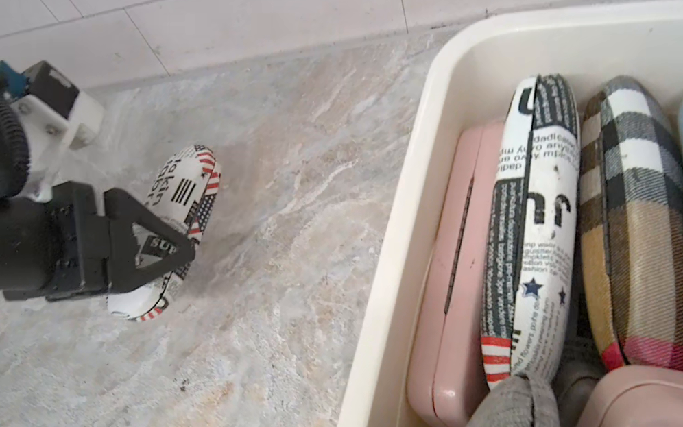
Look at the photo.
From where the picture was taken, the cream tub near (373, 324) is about 20.3 cm away.
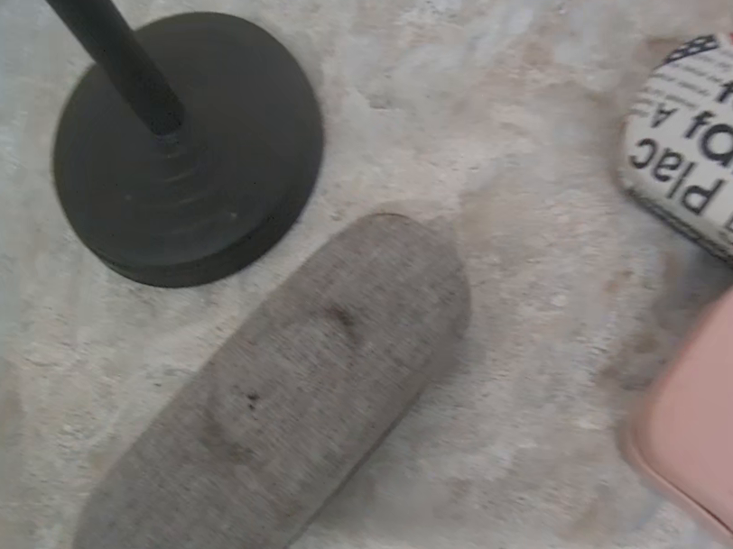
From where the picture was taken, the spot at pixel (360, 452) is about 18.8 cm away.
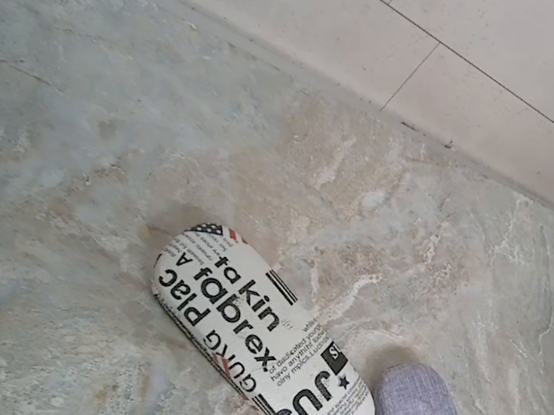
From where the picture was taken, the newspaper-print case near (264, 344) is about 31.1 cm away.
